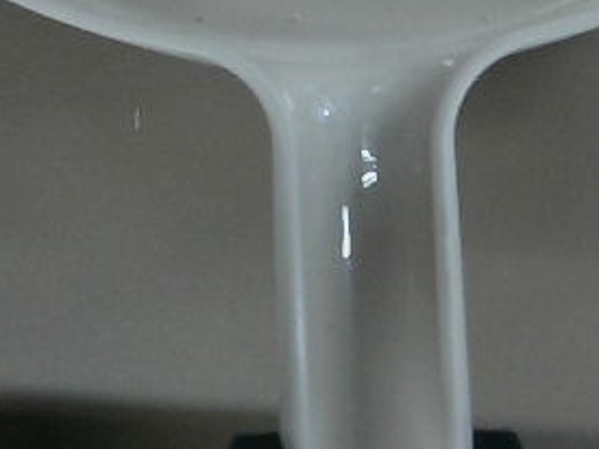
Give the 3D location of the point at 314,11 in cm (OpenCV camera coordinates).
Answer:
(0.3, -4.7, 22.1)

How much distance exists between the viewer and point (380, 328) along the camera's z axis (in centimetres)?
16.0

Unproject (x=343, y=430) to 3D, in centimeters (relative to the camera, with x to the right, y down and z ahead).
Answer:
(0.7, 3.1, 15.6)

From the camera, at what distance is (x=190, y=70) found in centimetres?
24.0

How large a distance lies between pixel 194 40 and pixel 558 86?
10.3 cm

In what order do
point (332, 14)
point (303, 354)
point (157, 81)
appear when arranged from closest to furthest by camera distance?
point (303, 354) < point (332, 14) < point (157, 81)

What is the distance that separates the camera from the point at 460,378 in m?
0.153

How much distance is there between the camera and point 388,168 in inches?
6.44

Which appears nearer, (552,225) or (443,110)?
(443,110)

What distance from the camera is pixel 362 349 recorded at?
0.160 metres

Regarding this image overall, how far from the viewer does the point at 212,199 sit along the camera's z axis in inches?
9.58

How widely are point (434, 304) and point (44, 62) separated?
0.129 meters

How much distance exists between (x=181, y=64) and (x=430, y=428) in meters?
0.120

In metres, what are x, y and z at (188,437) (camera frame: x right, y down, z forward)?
(-0.027, 0.051, 0.249)

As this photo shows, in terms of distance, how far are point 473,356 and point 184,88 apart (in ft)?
0.308

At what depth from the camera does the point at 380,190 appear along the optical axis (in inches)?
6.44

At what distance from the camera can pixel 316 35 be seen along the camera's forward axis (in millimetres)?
220

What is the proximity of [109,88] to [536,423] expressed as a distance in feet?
0.424

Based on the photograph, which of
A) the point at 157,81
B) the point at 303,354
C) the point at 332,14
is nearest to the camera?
the point at 303,354

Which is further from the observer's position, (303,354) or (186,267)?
(186,267)

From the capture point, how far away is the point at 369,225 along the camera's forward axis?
16.3 centimetres

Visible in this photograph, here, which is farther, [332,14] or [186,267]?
[186,267]
